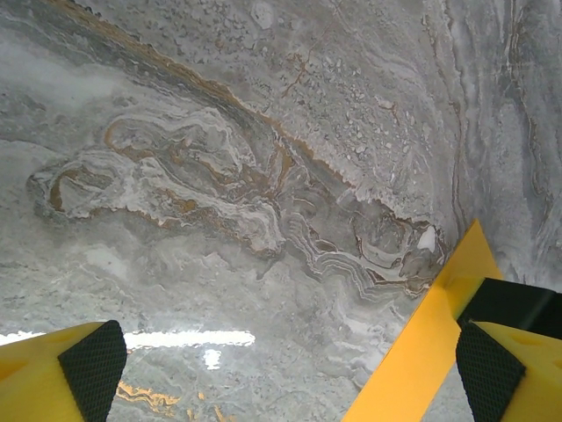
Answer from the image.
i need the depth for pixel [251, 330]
It's about 172mm away.
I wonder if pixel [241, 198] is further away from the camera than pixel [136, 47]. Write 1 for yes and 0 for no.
1
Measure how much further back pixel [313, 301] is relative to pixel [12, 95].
Roughly 88mm.
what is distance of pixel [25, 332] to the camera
118mm, roughly.
